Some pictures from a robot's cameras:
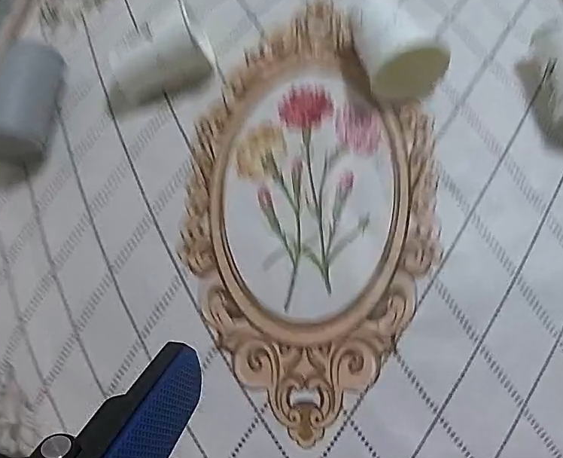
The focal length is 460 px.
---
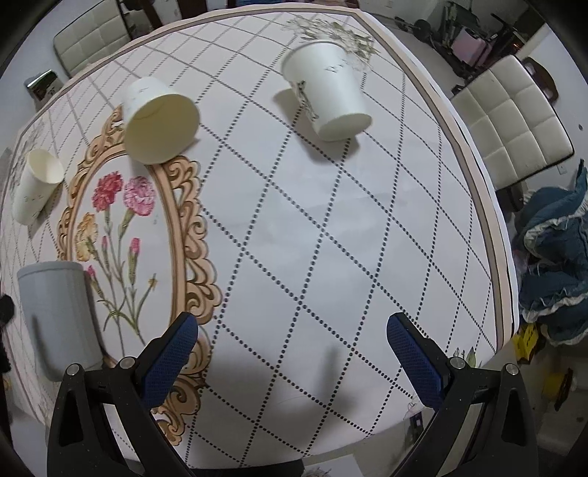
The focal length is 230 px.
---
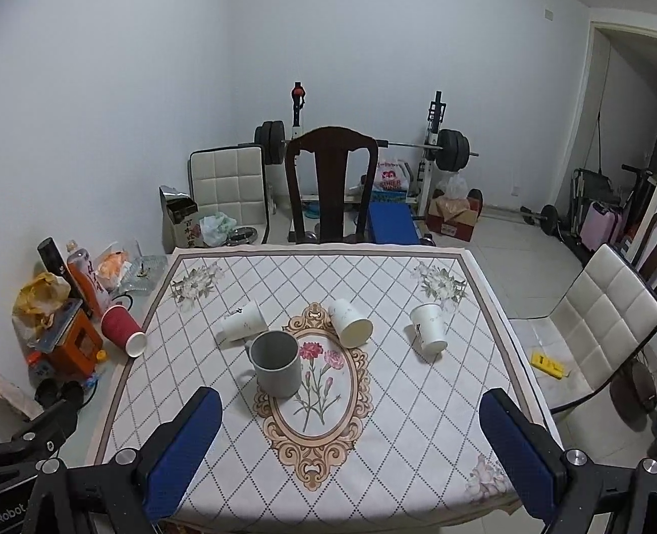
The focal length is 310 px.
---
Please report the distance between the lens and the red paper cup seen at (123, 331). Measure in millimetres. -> 557 mm
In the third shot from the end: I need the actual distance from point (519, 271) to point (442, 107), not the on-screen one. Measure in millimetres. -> 166 mm
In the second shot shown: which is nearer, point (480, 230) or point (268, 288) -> Point (268, 288)
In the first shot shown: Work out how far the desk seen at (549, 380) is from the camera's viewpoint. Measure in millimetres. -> 313 mm
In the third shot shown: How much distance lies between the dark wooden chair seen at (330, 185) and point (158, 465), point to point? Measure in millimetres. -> 1413 mm
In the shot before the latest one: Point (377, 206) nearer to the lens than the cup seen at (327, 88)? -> Nope
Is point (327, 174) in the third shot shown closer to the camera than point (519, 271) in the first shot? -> Nope
